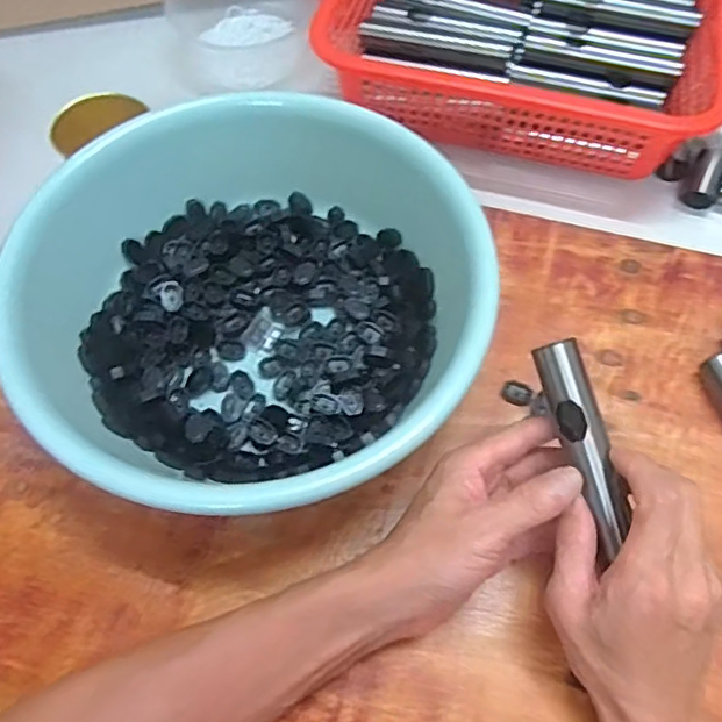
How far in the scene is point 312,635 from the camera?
345 millimetres

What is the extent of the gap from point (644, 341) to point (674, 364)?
2.7 cm

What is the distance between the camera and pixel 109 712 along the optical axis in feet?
1.04

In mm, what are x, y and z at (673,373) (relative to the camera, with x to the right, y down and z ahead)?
(229, 9, 473)

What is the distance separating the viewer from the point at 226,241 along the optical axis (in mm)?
502

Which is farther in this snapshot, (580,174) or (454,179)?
(580,174)

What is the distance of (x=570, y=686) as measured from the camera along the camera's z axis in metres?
0.38

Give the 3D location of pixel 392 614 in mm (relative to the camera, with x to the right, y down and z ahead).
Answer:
(17, 135, 347)

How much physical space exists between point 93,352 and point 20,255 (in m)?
0.08

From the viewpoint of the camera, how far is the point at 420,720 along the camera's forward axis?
14.66 inches

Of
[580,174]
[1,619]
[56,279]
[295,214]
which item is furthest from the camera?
[580,174]

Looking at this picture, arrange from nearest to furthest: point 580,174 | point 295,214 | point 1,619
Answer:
point 1,619 < point 295,214 < point 580,174

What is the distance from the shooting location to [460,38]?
604 millimetres

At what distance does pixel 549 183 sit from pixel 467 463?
322mm

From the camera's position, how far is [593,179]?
577 millimetres

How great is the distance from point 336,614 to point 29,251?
293 mm

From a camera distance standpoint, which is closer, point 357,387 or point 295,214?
point 357,387

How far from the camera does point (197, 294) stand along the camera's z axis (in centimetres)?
48.3

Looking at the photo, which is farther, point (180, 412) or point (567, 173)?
point (567, 173)

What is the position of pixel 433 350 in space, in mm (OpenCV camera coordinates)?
(49, -7, 437)

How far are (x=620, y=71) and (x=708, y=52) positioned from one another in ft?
0.26

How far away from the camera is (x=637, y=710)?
32.4 centimetres

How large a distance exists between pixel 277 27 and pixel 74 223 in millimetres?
351
